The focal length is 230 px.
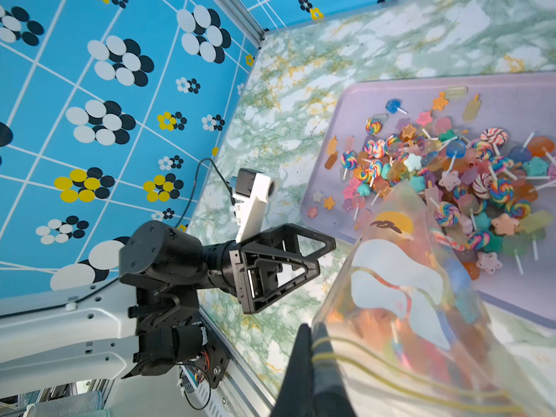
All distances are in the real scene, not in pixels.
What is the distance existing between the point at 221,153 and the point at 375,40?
1.497ft

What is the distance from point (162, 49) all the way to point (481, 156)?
0.721 meters

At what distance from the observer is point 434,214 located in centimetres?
26.9

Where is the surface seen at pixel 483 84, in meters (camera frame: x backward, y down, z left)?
(-0.290, -0.161, -0.286)

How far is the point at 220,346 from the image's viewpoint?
1.582 feet

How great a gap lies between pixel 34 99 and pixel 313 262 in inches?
24.81

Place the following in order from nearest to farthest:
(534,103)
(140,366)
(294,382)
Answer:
1. (294,382)
2. (534,103)
3. (140,366)

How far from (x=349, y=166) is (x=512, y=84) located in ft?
0.770

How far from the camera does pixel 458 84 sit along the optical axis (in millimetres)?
311

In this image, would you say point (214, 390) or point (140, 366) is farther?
point (214, 390)

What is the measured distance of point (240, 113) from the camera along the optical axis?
665 mm

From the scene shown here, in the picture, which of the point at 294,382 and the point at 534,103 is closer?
the point at 294,382

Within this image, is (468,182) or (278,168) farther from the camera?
(278,168)

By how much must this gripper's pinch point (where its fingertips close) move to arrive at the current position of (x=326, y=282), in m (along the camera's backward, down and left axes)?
(-0.280, 0.064, -0.070)

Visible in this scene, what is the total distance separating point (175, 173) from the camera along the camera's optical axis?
2.378 feet

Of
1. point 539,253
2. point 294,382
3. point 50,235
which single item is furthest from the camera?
point 50,235

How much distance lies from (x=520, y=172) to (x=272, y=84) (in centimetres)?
52.9

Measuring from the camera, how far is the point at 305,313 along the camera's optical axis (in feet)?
1.266

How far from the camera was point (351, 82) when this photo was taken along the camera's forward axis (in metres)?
0.441

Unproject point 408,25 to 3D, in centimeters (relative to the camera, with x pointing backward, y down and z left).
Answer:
(-39.1, -30.9, -23.7)

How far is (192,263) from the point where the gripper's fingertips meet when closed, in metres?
0.232

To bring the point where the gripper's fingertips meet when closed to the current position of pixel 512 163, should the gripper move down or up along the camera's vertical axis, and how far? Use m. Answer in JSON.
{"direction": "up", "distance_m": 0.098}

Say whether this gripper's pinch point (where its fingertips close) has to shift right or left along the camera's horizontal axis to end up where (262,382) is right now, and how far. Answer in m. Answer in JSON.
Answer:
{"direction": "left", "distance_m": 0.036}

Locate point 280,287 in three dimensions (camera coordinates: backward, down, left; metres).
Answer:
(-0.250, 0.078, -0.004)

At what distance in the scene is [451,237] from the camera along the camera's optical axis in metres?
0.261

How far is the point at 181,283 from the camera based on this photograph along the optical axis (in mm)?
297

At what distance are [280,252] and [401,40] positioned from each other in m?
0.419
